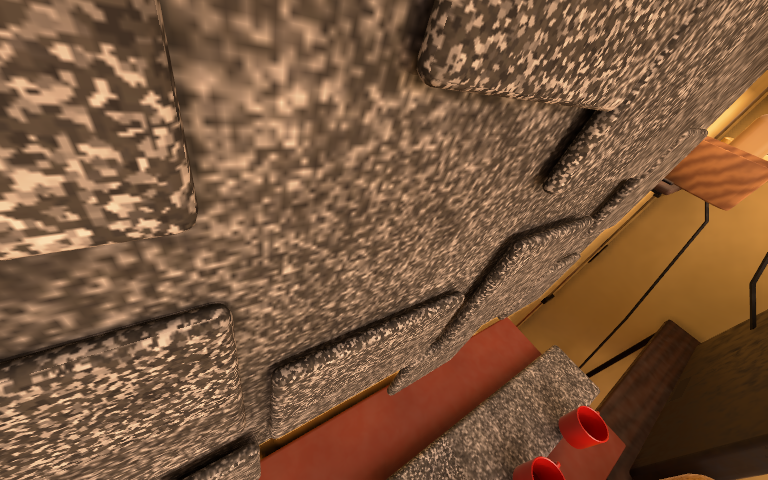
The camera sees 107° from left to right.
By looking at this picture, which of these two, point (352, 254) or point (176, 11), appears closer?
point (176, 11)

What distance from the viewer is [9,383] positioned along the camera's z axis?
16.4 centimetres

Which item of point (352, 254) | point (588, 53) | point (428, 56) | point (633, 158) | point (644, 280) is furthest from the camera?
point (644, 280)

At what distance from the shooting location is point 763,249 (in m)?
1.467

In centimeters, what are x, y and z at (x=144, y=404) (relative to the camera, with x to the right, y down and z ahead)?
(-19.7, 13.6, 23.7)

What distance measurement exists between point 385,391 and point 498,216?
2.617ft

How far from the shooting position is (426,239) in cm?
35.3

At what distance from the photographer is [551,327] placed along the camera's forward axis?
245.5 centimetres

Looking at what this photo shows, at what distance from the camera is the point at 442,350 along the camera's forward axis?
0.742 metres

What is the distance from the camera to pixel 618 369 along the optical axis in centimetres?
210.5

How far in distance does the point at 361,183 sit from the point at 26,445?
0.969ft

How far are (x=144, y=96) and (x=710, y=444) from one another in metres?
1.474

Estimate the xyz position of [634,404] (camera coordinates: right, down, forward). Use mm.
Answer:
(1106, 726, 1272)

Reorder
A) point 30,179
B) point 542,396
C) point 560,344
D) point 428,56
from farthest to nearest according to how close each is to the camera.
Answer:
1. point 560,344
2. point 542,396
3. point 428,56
4. point 30,179

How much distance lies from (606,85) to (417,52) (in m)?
0.194

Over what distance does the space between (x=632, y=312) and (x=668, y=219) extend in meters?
0.604

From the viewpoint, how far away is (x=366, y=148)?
0.208m

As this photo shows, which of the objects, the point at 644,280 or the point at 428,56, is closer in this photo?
the point at 428,56

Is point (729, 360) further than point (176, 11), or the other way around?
point (729, 360)

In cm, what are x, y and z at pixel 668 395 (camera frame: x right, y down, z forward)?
(134.4, 73.5, 136.1)

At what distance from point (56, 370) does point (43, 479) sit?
152mm

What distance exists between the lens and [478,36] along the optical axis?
150 millimetres

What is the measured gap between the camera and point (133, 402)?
22.8cm
